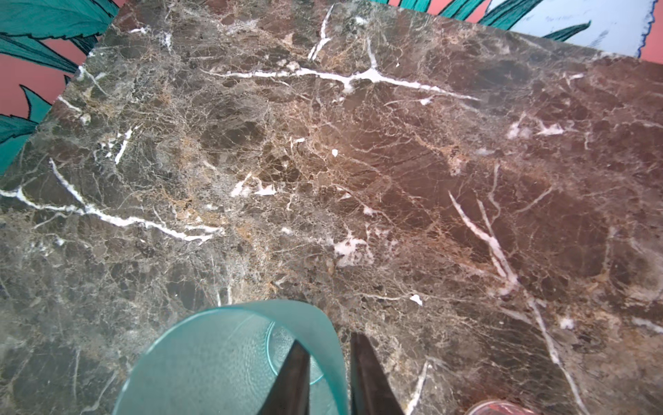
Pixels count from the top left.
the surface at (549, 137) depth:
19.4 cm
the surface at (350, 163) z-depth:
21.3 cm
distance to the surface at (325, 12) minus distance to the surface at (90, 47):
-8.4 cm
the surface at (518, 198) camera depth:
18.6 cm
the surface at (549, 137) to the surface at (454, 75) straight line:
9.4 cm
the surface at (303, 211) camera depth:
20.8 cm
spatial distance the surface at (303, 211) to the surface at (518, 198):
17.6 cm
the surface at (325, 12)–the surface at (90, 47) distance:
35.9 cm
